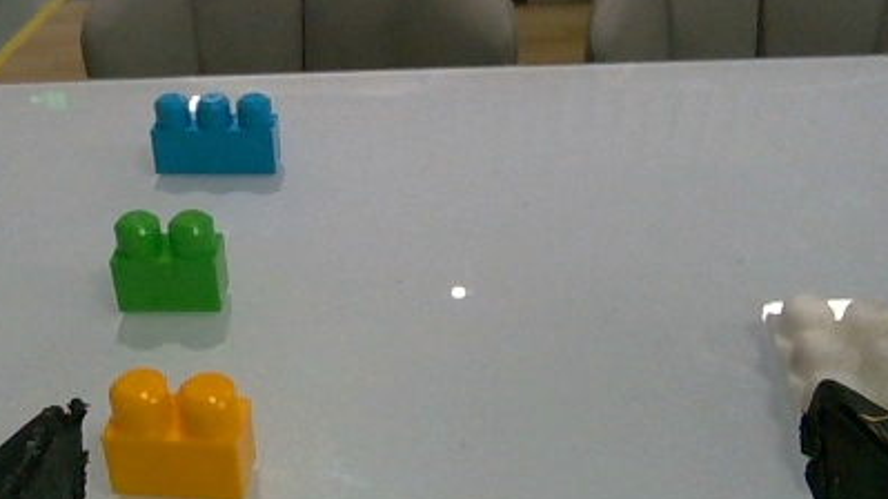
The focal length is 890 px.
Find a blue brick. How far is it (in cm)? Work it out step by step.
Location: (210, 141)
Endpoints: (152, 133), (277, 133)
Apparent size = 277 - 152 = 125 px
Physical size ≈ 9.9 cm
Depth = focal length · physical size / apparent size = 890 · 9.9 / 125 = 70.5 cm
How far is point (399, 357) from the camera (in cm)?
51.1
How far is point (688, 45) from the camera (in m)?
1.063
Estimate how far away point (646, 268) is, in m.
0.585
